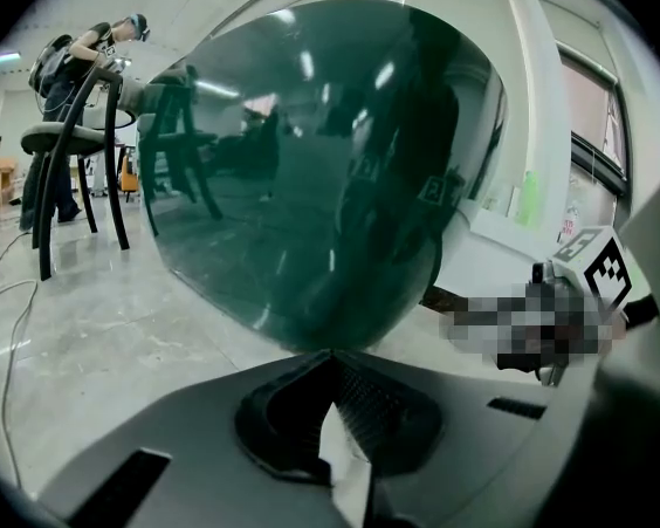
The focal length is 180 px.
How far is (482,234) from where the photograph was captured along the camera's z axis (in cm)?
50.9

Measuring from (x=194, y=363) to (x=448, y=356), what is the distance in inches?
22.35

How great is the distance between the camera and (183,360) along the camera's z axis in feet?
0.706

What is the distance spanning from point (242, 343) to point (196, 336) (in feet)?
0.299

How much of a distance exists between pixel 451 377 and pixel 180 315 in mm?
439

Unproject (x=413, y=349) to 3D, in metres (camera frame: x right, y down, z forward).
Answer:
(0.213, 0.216, 0.398)

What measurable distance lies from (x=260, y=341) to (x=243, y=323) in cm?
5.6

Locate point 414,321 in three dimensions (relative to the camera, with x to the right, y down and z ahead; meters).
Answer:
(0.276, 0.186, 0.527)

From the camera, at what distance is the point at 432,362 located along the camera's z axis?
0.361 metres

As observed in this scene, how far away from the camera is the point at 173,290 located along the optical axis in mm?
352

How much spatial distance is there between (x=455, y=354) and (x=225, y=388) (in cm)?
56.0

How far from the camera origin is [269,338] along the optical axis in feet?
1.058

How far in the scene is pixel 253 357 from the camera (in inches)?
10.72

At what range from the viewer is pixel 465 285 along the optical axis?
56.3 cm

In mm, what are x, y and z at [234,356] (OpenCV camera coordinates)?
(-165, 160, 262)

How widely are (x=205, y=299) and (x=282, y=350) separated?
23.0 centimetres

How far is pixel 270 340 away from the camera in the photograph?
12.64 inches

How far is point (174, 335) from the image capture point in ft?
0.815
